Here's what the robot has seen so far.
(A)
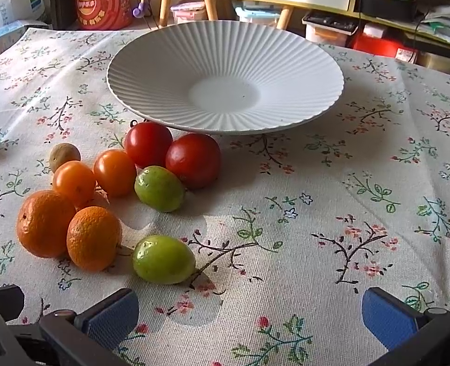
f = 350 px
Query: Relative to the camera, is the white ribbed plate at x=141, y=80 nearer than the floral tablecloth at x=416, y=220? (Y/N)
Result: N.
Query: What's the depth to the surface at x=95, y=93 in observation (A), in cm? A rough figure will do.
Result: 33cm.
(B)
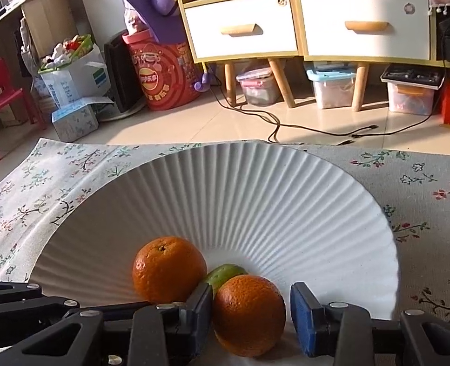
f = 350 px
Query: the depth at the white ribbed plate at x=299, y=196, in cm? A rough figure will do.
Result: 21cm.
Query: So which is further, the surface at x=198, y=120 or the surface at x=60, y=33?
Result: The surface at x=60, y=33.
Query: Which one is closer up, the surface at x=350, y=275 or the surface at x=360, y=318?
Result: The surface at x=360, y=318.
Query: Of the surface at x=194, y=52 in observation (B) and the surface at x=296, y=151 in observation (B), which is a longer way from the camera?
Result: The surface at x=194, y=52 in observation (B).
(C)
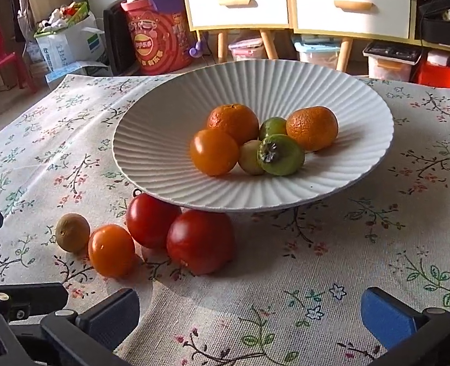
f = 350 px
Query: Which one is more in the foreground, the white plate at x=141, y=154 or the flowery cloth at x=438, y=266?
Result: The flowery cloth.
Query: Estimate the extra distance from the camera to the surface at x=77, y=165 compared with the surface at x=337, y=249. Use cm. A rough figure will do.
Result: 12cm.
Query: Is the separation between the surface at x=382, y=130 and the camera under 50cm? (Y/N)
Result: Y.
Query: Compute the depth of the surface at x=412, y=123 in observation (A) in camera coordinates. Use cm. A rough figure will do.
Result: 30cm.
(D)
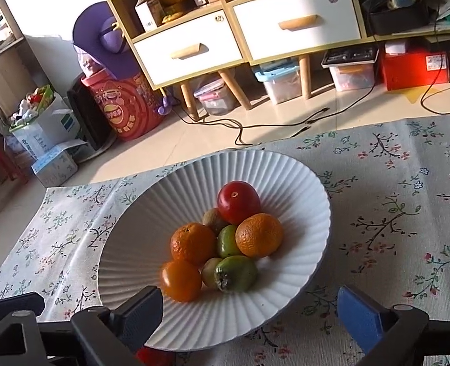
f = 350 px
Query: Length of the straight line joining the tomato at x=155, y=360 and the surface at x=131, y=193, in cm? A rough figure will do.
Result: 26cm.
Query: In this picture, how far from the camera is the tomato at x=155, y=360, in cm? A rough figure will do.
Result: 22cm.
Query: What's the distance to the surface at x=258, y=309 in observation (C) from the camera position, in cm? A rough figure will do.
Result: 17cm.
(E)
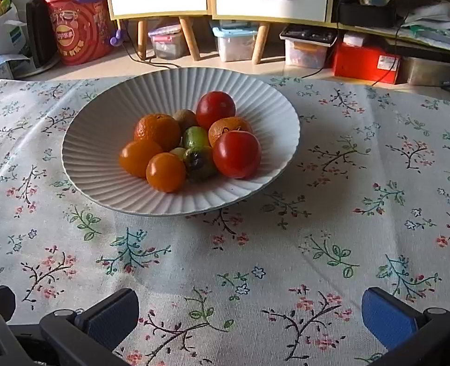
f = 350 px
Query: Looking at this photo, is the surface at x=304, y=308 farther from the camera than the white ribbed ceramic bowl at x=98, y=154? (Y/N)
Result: N.
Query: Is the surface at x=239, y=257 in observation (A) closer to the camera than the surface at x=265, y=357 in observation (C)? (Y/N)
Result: N.
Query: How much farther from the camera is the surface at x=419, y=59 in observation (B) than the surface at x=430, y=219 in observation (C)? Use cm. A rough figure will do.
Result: 60cm.
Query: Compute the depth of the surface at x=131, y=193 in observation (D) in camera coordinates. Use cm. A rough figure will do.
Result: 45cm.
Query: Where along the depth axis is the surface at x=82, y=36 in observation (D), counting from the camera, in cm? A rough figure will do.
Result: 116cm.
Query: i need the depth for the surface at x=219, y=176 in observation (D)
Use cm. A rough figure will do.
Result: 35cm.
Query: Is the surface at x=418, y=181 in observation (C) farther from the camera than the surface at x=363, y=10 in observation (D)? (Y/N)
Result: N.
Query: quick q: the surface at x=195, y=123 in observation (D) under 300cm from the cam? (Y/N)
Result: Y.
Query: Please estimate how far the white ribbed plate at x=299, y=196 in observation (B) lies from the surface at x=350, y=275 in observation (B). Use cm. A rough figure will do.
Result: 7cm.
